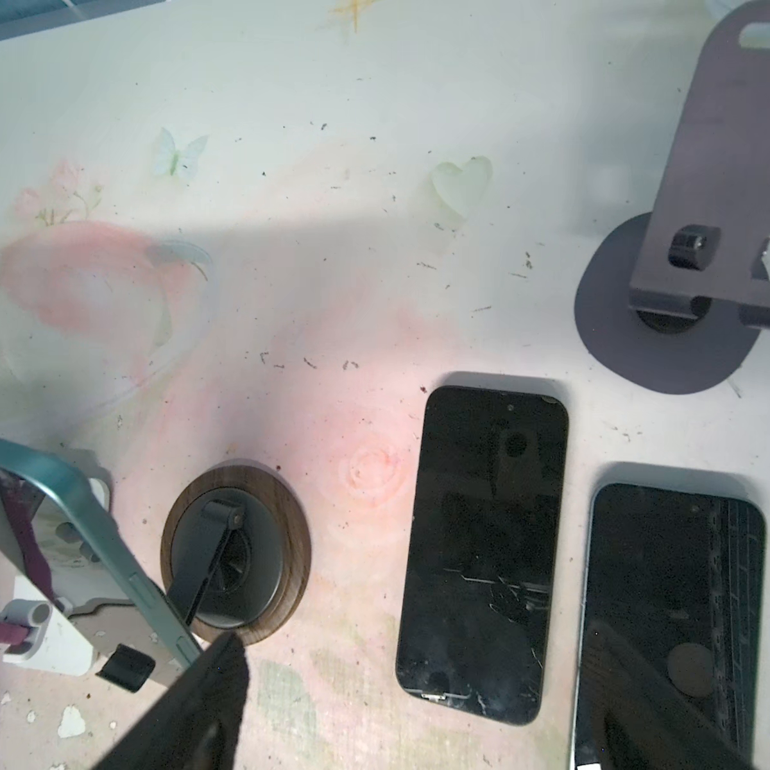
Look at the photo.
If we only count the gripper's forward direction, how far is the cracked phone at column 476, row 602 from the fingertips in mm? A rough figure will do. Don't use digits. Eighty-nine millimetres.
The cracked phone sits on which side of the fingers, left or right? Right.
